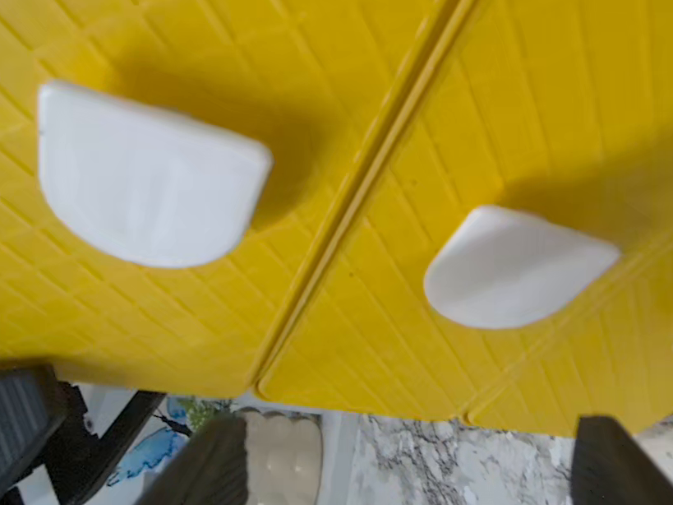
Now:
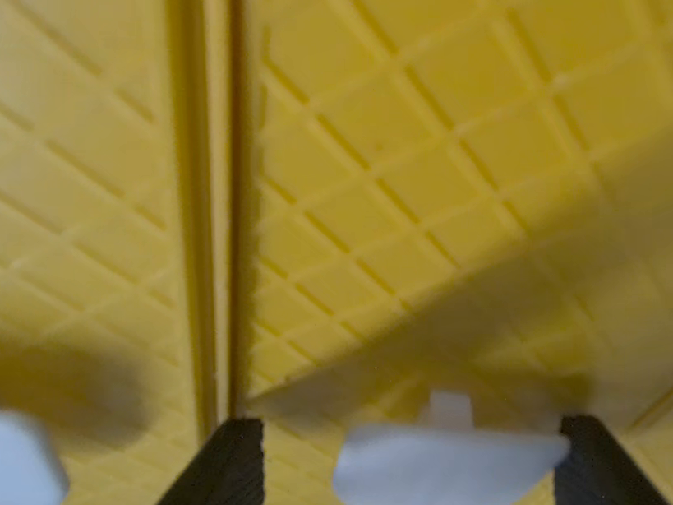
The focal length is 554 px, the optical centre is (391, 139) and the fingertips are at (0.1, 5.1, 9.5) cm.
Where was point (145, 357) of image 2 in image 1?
[343, 125]
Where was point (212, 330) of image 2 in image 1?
[396, 115]
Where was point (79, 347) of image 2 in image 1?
[296, 108]
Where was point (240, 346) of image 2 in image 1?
[399, 141]
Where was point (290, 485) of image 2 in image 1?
[372, 276]
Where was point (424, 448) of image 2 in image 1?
[520, 234]
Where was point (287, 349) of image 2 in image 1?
[430, 152]
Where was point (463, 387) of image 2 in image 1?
[548, 199]
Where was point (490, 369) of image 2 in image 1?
[572, 183]
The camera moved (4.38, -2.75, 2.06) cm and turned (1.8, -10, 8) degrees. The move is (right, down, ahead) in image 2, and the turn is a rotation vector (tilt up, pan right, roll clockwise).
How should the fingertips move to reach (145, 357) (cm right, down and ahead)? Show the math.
In image 1: (343, 125)
Lens distortion: small
With the camera's turn undone = (343, 125) rotated by (-1.8, 10, -8) degrees = (439, 142)
Shift in x = 439 - 145 = 294 px
Pixels from centre = 439 - 391 = 48 px
Depth = (focal length * move right - pixels from centre * move ahead) / shift = (554 * 4.38 - 48 * 2.06) / 294 = (2426.52 - 98.88) / 294 = 2327.64 / 294 = 7.9 cm
Right of the camera: about -3.5 cm
Down from the camera: about 2.9 cm
From the fingertips = (right, down, depth) - fingertips = (-3.5, 2.9, 7.9) - (0.1, 5.1, 9.5) = (-3.6, -2.2, -1.6) cm
Between the fingers? no
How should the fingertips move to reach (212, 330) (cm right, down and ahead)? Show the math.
In image 1: (396, 115)
Lens distortion: small
With the camera's turn undone = (396, 115) rotated by (-1.8, 10, -8) degrees = (491, 125)
Shift in x = 491 - 212 = 279 px
Pixels from centre = 491 - 391 = 100 px
Depth = (focal length * move right - pixels from centre * move ahead) / shift = (554 * 4.38 - 100 * 2.06) / 279 = (2426.52 - 206) / 279 = 2220.52 / 279 = 8.0 cm
Right of the camera = (x - centre x) * depth / focal length = (212 - 391) * 8.0 / 554 = -2.6 cm
Down from the camera = (y - centre y) * depth / focal length = (330 - 139) * 8.0 / 554 = 2.8 cm
From the fingertips = (right, down, depth) - fingertips = (-2.6, 2.8, 8.0) - (0.1, 5.1, 9.5) = (-2.7, -2.3, -1.5) cm
Between the fingers? no
